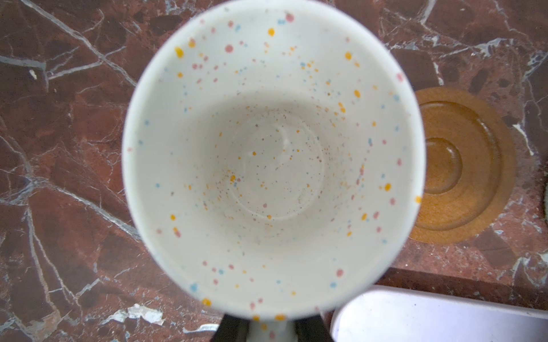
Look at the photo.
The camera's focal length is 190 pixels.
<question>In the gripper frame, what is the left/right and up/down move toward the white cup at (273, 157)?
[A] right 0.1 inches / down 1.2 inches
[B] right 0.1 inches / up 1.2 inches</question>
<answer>B</answer>
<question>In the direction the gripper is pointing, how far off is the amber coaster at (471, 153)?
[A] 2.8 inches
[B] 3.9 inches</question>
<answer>A</answer>
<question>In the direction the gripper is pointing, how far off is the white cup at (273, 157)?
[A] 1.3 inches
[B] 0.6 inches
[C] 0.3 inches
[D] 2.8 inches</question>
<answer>D</answer>
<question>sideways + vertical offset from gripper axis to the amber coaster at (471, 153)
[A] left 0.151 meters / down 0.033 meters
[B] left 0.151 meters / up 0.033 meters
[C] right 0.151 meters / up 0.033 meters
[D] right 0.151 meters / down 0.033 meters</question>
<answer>C</answer>
